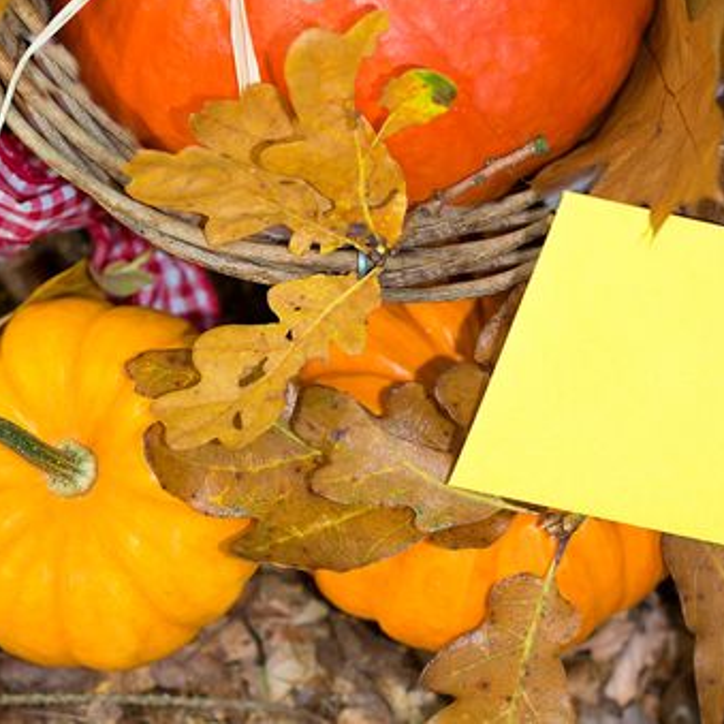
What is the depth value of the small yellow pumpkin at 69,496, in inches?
roughly 26.7 in
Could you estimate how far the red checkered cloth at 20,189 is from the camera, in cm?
roughly 68.5 cm
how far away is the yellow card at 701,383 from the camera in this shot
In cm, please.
roughly 60.3 cm
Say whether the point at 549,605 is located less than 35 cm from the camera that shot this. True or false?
false
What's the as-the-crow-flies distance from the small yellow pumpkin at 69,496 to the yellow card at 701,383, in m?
roughly 0.208 m
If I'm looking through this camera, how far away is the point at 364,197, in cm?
roughly 57.5 cm
